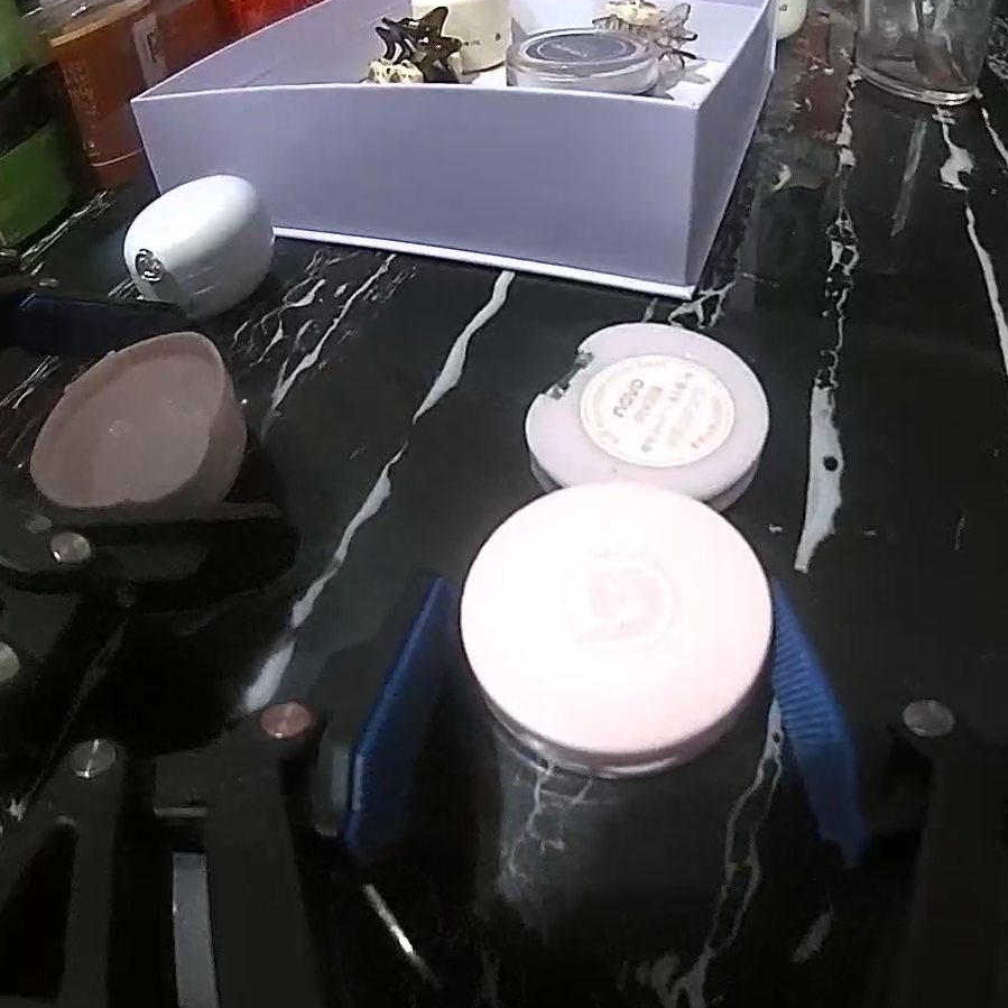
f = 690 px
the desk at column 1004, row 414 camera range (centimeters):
16.3
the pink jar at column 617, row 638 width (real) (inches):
1.9
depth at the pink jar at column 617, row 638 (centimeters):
10.2
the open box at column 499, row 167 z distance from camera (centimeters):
18.5
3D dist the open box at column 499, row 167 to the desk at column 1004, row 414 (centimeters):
15.6
